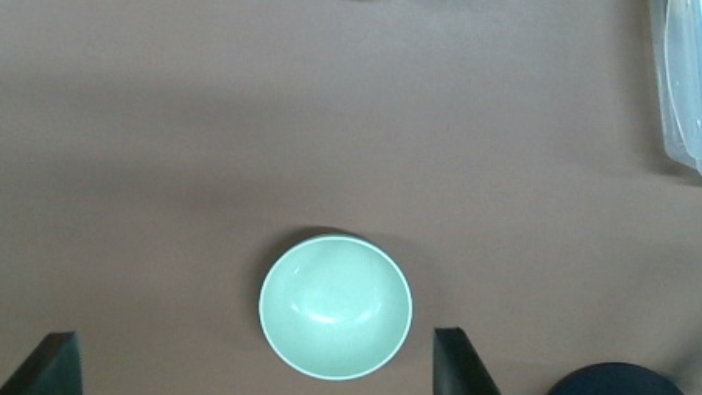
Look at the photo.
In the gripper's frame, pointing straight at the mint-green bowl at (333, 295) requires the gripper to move down.
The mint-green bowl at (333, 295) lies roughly 0.43 m from the fingertips.
